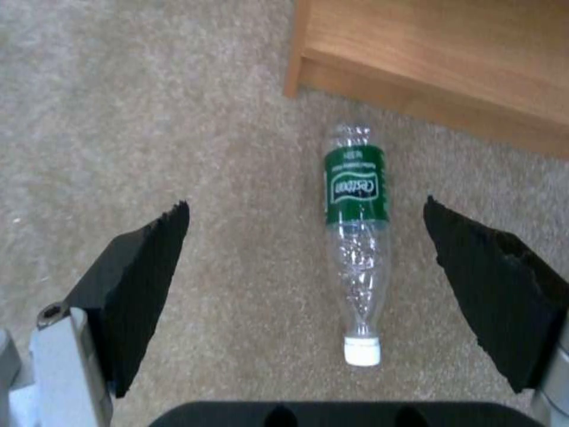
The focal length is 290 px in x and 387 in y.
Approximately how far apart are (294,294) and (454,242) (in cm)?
21.6

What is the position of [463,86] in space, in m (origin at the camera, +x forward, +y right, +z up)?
(0.278, 0.173, 0.092)

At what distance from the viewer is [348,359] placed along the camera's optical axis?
269 mm

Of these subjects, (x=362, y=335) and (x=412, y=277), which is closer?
(x=362, y=335)

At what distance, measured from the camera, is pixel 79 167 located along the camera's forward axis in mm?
311

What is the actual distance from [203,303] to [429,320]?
0.244 meters

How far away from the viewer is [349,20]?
27.8 cm

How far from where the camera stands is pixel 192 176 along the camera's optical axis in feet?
1.051

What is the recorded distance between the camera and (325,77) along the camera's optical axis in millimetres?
312

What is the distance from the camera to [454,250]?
0.108 m

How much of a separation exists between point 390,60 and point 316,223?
14.3 centimetres

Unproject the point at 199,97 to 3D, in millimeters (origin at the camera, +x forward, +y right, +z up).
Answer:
(335, -99, 101)

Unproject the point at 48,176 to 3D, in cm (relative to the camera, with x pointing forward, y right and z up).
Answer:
(30.7, -25.2, 3.0)

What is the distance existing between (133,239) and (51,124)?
0.318 meters

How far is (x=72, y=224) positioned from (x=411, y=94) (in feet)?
1.224

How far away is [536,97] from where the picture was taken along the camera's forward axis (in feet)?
0.922

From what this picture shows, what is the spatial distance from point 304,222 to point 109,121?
23.3cm

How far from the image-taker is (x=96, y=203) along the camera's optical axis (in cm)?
30.6

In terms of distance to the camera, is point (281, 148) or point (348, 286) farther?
point (281, 148)

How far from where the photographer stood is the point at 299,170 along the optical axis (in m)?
0.332
